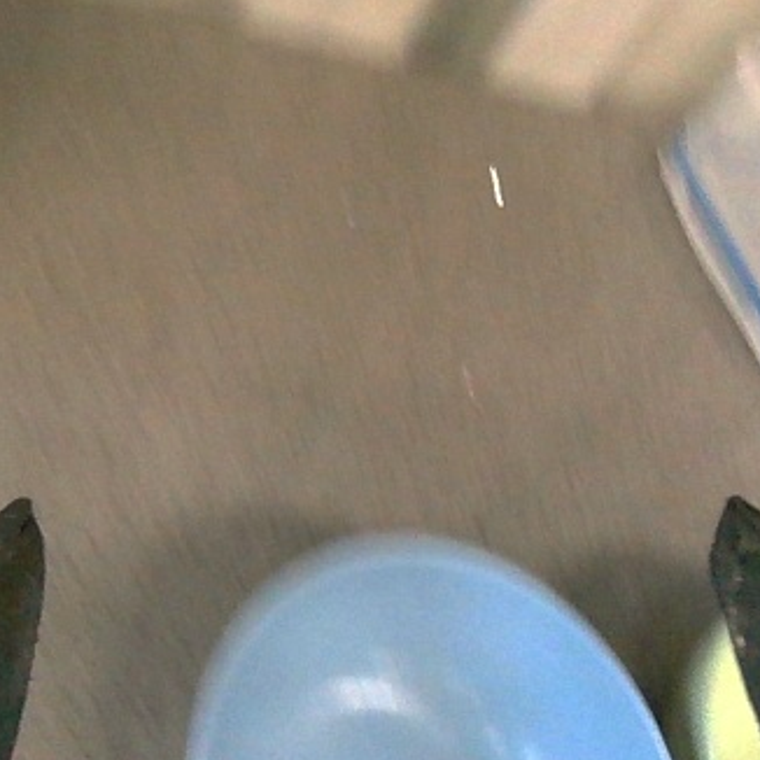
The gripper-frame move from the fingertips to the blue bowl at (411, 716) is 1.4 inches right, 7.6 inches down and 4.9 inches forward.
